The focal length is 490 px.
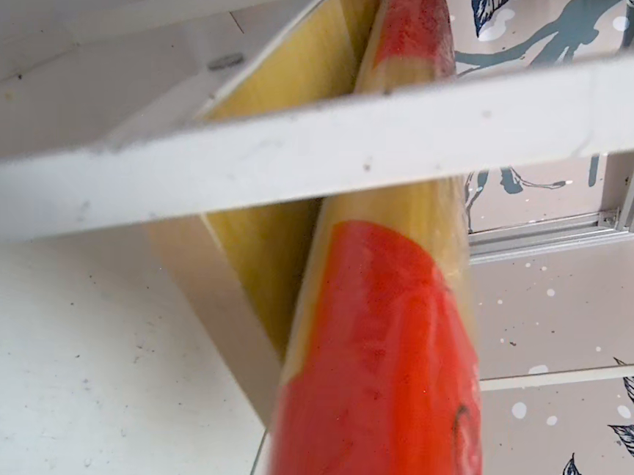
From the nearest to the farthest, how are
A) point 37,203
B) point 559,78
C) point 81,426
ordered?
point 559,78, point 37,203, point 81,426

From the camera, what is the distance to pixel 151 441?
296 millimetres

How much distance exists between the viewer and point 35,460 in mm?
236

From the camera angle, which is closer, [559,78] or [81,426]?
[559,78]

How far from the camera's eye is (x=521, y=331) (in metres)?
0.765

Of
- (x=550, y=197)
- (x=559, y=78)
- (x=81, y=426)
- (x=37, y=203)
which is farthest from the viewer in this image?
(x=550, y=197)

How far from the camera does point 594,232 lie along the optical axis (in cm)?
76.4

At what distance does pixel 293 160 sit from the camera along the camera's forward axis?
69 mm

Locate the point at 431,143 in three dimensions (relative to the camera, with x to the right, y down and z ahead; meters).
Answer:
(0.015, -0.011, 0.063)

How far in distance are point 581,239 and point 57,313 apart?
76.8 centimetres

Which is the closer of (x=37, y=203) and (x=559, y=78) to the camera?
(x=559, y=78)

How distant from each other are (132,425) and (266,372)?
0.217 meters

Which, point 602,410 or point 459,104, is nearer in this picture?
point 459,104

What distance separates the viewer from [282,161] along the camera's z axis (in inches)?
2.74

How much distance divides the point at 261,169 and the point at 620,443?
0.776 m

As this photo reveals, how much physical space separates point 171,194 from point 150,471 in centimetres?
25.8

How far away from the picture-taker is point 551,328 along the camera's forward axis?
747 millimetres

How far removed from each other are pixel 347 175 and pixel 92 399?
0.792 feet

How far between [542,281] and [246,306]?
805mm

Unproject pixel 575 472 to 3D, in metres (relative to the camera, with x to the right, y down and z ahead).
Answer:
(0.378, 0.324, 0.644)

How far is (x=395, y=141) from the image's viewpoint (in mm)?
64

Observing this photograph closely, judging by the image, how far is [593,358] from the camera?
698mm

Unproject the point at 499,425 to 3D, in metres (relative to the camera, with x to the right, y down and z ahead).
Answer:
(0.286, 0.278, 0.721)
